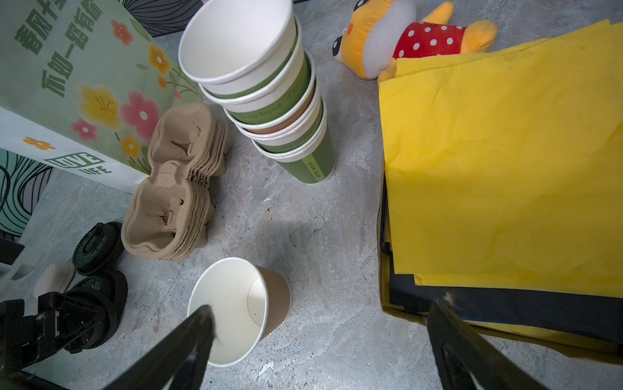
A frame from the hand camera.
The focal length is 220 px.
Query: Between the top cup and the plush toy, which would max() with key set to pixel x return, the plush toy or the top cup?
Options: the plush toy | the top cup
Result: the plush toy
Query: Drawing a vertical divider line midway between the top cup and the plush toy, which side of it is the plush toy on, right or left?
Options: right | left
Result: right
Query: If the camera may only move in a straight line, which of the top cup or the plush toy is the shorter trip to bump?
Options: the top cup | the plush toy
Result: the top cup
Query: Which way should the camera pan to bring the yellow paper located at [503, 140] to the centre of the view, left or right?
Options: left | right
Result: right
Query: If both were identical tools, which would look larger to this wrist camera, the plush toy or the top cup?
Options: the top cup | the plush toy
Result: the top cup
